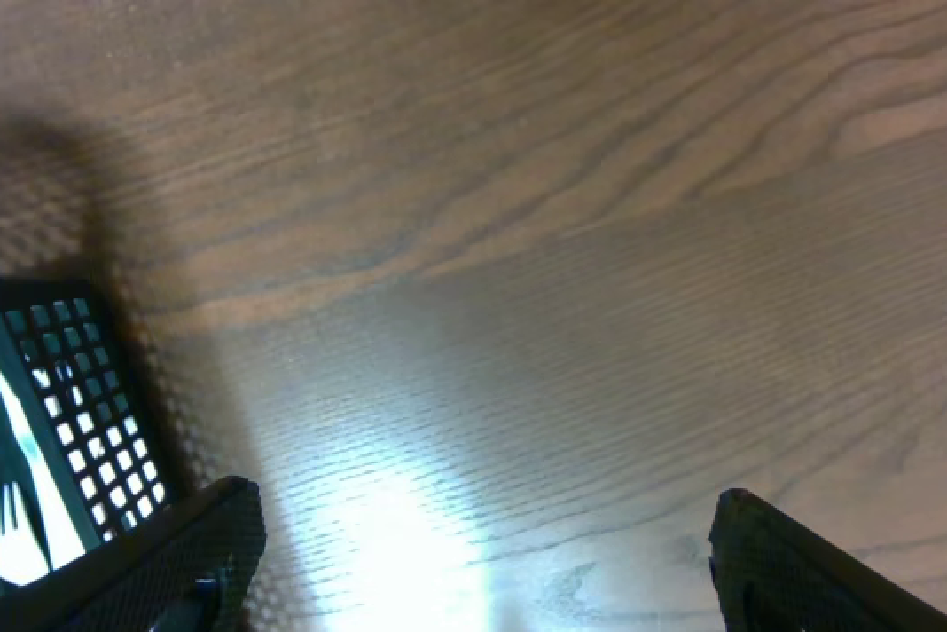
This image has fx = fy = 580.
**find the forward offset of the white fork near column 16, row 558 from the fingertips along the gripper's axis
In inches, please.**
5.8 inches

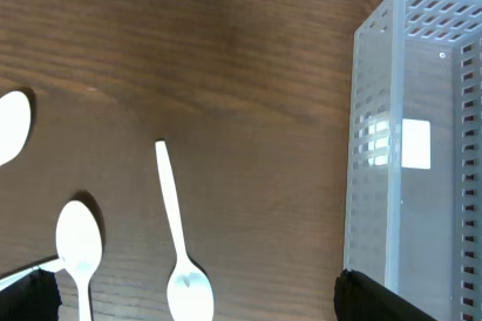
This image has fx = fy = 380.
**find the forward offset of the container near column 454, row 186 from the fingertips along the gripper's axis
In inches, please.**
9.2 inches

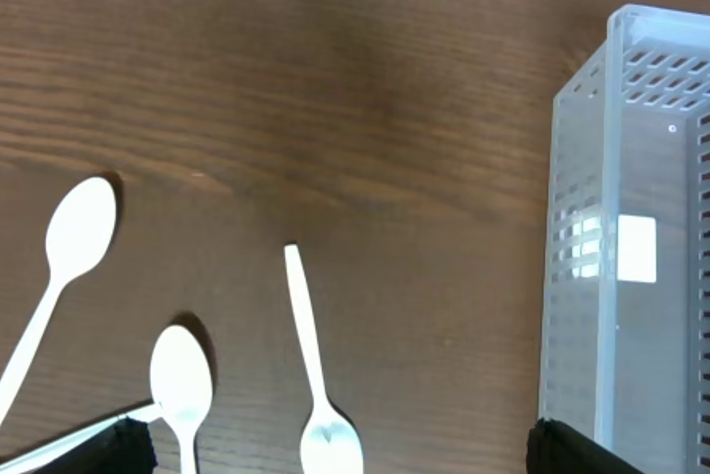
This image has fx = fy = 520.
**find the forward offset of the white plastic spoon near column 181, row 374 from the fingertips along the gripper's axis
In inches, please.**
7.1 inches

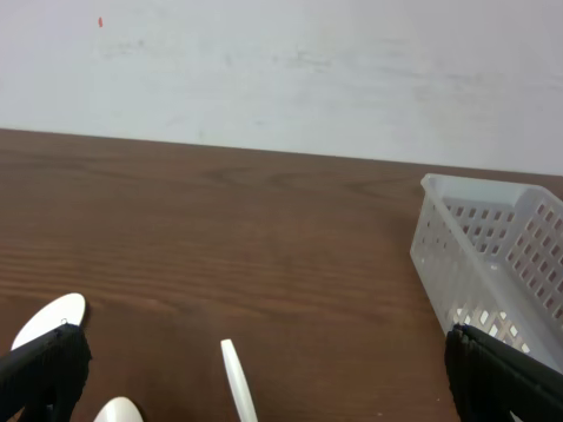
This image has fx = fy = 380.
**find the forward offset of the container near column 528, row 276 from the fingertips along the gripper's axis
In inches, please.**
9.1 inches

